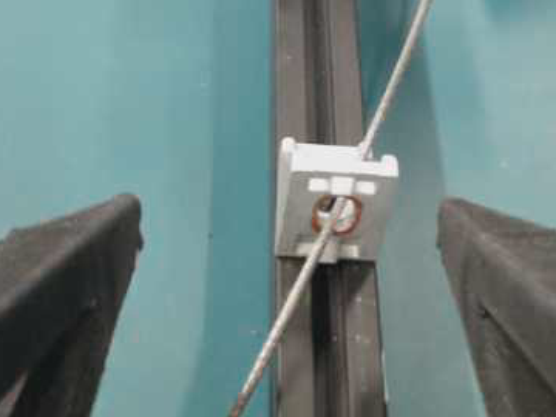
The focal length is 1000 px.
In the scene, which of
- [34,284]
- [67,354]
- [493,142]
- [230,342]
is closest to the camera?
[34,284]

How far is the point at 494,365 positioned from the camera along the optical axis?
130mm

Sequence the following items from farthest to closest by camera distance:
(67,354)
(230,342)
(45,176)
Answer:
(45,176) > (230,342) > (67,354)

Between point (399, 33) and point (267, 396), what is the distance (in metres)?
0.127

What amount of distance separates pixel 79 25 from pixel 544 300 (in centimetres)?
20.6

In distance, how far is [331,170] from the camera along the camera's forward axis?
176mm

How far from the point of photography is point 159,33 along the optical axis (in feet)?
0.937

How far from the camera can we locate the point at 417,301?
0.784ft

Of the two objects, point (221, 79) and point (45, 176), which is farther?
point (221, 79)

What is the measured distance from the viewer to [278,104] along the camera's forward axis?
0.222 m

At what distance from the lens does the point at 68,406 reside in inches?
4.95

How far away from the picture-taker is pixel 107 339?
0.461ft

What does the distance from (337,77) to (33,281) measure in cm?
12.9

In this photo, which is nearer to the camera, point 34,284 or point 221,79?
point 34,284

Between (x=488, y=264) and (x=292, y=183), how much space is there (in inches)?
2.28

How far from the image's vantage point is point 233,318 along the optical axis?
9.08 inches

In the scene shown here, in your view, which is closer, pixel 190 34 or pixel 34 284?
pixel 34 284

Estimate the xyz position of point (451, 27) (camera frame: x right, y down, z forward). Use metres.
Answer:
(0.052, -0.055, 0.301)

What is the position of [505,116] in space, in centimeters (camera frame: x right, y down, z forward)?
(6.4, -2.6, 28.0)

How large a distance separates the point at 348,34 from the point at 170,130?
56 mm

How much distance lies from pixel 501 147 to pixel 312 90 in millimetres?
68

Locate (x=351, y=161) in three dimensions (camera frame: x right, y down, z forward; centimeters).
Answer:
(1.3, -0.8, 17.7)

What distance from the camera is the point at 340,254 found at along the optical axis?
19.5 centimetres
